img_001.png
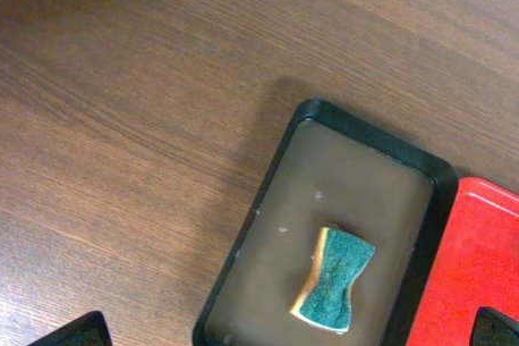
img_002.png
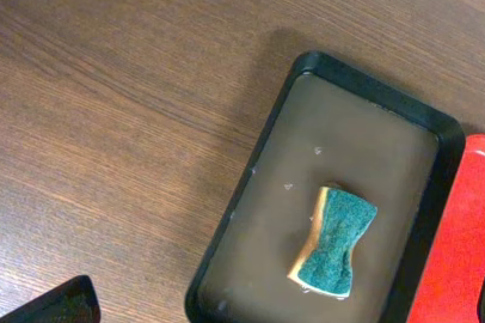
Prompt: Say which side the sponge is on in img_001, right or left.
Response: Right

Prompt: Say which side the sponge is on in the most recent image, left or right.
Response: Right

